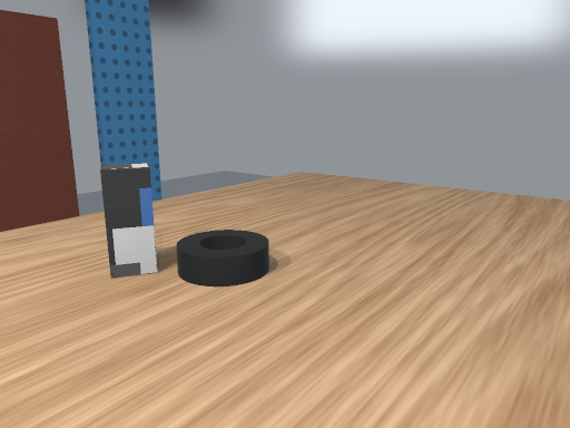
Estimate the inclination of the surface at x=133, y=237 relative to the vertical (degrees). 0
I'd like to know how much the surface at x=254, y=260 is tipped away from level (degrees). 90
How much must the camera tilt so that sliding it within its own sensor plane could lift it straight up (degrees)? 14
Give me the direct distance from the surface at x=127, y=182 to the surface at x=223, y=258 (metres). 0.08
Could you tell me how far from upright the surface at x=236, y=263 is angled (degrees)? 0
